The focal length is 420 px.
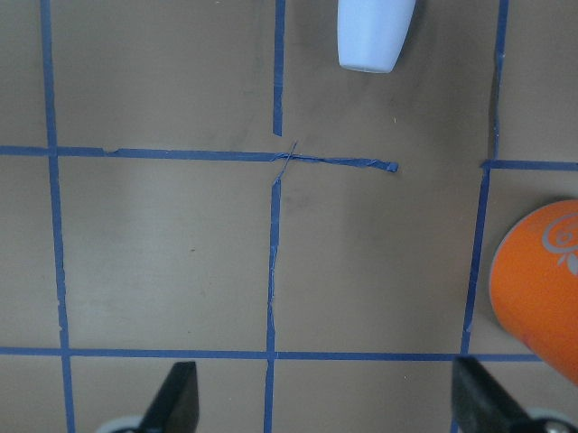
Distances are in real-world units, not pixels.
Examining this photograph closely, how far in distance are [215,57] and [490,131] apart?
313 mm

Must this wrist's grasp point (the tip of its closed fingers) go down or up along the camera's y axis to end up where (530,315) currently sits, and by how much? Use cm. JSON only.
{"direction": "down", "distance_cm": 3.7}

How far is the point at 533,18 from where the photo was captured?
0.448 metres

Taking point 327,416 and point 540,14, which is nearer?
point 540,14

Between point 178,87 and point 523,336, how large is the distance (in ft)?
1.473

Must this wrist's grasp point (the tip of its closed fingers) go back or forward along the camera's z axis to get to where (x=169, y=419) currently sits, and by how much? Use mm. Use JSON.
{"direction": "back", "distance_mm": 48}

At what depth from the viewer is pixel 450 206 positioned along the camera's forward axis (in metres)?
0.479

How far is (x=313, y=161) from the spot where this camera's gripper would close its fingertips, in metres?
0.329

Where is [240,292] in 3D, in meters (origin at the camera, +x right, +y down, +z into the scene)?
(-0.057, 0.087, 0.487)

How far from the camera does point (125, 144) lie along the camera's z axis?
0.456m

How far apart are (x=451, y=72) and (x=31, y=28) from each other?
17.62 inches

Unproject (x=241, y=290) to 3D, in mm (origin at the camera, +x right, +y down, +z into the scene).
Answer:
(-56, 85, 487)

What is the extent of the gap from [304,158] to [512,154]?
9.22 inches

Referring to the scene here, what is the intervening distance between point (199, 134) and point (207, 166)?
35mm

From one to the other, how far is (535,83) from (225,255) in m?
0.394

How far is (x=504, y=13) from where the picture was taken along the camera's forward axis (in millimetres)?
447

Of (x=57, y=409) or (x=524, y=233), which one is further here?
(x=57, y=409)

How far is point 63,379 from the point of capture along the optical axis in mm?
498

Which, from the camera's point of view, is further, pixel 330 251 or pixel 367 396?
pixel 367 396

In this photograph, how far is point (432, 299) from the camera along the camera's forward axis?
49.6 cm

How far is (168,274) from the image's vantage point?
481mm

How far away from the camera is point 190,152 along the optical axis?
460 mm

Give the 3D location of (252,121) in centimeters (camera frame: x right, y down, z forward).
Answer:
(-4.1, -10.6, 45.7)

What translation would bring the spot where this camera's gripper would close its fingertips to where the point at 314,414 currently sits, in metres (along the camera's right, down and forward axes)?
(0.018, 0.184, 0.355)

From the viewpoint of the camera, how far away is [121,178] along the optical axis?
18.19 inches
